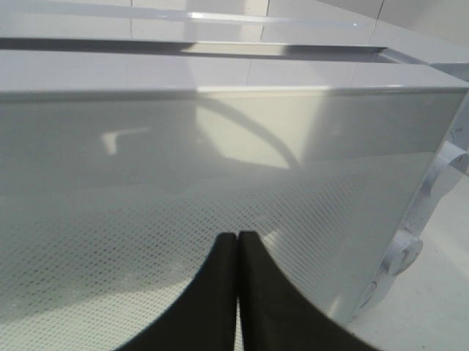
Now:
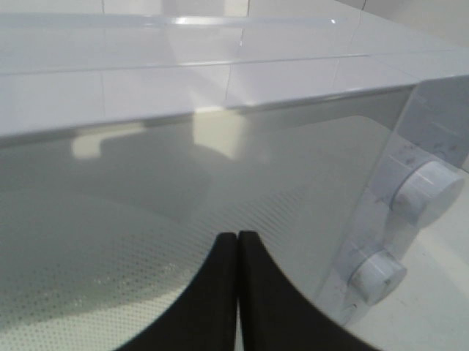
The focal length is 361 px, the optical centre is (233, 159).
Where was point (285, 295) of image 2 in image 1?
on the gripper
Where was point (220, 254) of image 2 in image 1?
on the gripper
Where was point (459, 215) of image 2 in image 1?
out of view
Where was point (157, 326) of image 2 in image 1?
on the gripper
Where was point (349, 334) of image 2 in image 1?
on the gripper
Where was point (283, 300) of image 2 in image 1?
on the gripper
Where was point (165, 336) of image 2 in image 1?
on the gripper
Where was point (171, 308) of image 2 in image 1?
on the gripper
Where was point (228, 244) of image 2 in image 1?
on the gripper
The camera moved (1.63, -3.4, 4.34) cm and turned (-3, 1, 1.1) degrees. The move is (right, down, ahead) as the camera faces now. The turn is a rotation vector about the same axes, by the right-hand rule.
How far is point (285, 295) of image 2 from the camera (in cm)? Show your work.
Same point in image 1: it moves with the camera, so can't triangulate
Depth by eye ~ 7.9 cm
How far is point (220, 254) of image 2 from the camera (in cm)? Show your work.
Same point in image 1: it moves with the camera, so can't triangulate
Depth by eye ~ 9.9 cm
